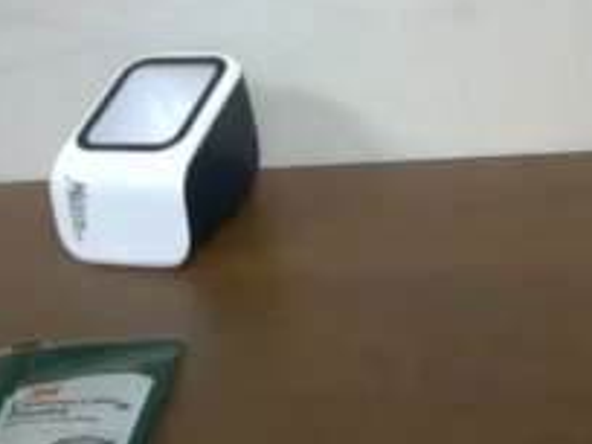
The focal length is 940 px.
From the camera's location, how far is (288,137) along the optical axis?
0.658 m

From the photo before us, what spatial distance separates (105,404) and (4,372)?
0.079 metres

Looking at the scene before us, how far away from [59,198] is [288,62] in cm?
17.1

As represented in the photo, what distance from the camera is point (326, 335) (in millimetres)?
463

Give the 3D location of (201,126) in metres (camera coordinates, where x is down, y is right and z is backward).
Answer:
(-0.054, -0.051, -0.555)

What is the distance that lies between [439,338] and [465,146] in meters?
0.218

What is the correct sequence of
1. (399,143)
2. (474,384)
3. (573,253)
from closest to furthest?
(474,384), (573,253), (399,143)

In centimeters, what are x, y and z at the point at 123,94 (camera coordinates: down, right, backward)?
(-7.7, -10.2, -60.2)

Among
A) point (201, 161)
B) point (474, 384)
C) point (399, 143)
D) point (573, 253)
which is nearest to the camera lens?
point (474, 384)

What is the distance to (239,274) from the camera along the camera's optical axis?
0.537m

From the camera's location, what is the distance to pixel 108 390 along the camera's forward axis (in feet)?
1.398

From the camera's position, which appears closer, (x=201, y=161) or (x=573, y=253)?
(x=573, y=253)

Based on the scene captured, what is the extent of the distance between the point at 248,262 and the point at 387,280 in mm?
89

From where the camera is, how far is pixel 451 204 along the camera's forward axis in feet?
1.854

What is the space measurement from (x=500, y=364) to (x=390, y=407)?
55 millimetres

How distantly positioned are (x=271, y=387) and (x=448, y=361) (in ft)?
0.266

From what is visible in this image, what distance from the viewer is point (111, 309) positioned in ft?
1.736

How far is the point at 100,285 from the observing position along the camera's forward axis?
0.554 metres

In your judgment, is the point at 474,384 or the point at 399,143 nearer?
the point at 474,384

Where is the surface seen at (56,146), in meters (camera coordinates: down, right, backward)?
(-0.053, -0.166, -0.710)

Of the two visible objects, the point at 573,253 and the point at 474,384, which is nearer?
the point at 474,384

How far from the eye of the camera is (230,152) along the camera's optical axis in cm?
59.0

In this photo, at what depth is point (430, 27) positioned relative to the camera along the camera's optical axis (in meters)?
0.595
